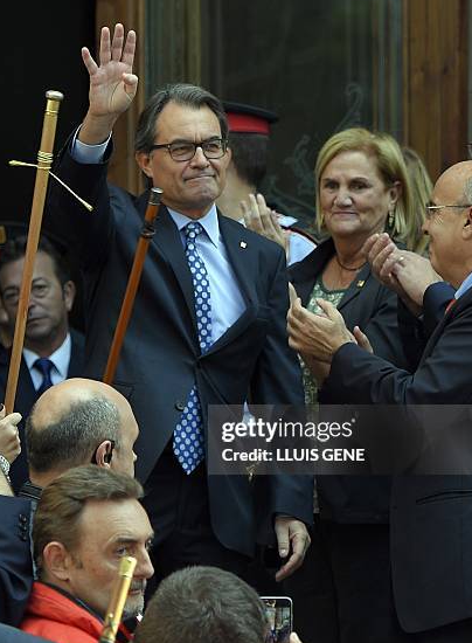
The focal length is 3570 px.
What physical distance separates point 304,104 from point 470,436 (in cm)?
594

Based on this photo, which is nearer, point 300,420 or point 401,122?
point 300,420

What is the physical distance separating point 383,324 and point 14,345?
5.11 feet

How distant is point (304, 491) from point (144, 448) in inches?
27.9

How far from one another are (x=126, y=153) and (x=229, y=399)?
14.9 ft

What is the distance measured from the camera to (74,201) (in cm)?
993

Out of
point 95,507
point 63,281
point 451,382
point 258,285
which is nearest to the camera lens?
point 95,507

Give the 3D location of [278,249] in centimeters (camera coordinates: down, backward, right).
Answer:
(-22, -1098, 13)

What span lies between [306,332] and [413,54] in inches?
197

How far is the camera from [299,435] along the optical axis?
10.5 metres

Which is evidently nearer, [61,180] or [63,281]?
[61,180]

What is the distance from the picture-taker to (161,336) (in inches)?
404

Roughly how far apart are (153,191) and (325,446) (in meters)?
1.18

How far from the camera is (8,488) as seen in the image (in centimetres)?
794

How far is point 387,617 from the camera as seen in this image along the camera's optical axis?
407 inches

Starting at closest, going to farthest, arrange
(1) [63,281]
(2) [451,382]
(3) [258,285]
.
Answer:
(2) [451,382]
(3) [258,285]
(1) [63,281]

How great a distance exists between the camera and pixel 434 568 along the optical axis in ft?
30.3

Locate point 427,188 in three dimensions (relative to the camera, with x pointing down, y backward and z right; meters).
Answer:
(-0.44, -11.92, 0.64)

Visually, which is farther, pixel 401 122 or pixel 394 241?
pixel 401 122

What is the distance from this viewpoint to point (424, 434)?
30.4 feet

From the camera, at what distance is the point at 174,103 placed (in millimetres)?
10523

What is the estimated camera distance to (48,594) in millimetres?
7352

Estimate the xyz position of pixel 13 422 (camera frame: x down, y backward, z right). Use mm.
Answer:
(255, -9016, -562)
